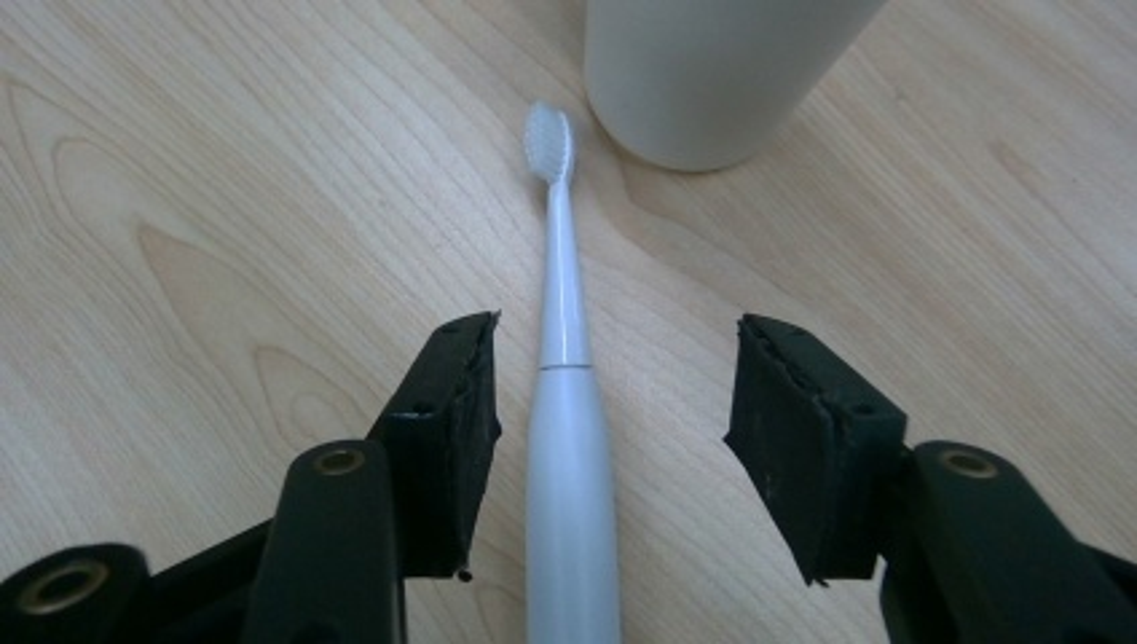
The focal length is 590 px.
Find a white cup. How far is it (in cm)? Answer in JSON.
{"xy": [703, 68], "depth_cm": 14.0}
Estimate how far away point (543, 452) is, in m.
0.161
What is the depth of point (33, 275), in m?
0.182
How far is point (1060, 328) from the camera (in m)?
0.188
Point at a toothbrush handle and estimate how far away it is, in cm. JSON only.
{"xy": [569, 521], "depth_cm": 15.6}
